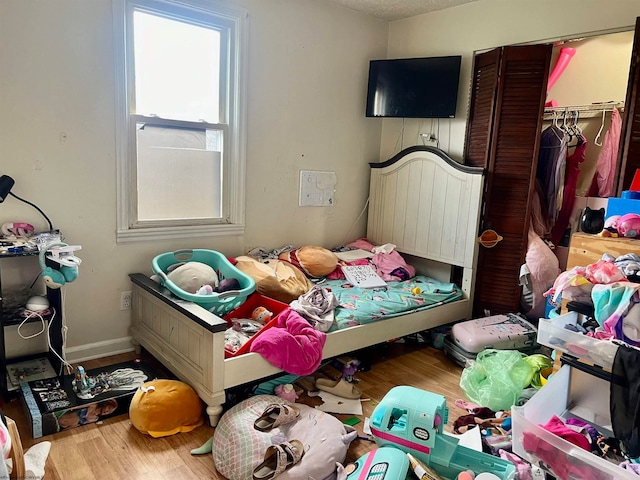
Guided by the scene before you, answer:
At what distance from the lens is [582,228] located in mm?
2131

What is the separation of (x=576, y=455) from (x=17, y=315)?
2.50 meters

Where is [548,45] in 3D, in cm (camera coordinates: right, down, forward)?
(148, -126, 303)

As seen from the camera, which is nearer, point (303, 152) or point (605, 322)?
point (605, 322)

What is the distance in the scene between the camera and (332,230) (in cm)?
397

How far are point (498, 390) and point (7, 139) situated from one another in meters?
2.92

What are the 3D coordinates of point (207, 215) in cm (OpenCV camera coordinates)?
(-79, -17, 329)

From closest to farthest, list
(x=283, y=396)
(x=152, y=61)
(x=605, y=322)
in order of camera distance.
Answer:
(x=605, y=322), (x=283, y=396), (x=152, y=61)

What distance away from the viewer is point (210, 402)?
2207 mm

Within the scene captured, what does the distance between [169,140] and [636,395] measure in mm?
2768

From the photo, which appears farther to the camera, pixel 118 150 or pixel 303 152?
pixel 303 152

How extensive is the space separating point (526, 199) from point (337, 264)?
1388 mm

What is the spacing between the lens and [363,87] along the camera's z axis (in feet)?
12.9

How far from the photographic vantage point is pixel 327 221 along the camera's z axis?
391 centimetres

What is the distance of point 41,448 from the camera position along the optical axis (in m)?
1.98

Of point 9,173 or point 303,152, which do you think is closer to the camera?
point 9,173

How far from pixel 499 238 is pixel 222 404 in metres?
2.19

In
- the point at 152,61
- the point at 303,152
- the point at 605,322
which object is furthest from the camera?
the point at 303,152

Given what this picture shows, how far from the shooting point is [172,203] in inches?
123

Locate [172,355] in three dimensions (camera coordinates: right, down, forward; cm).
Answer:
(-81, 63, 256)

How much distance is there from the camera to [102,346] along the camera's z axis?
9.62 ft

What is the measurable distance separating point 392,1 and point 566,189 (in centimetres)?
189

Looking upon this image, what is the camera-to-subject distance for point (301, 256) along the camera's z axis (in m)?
3.39
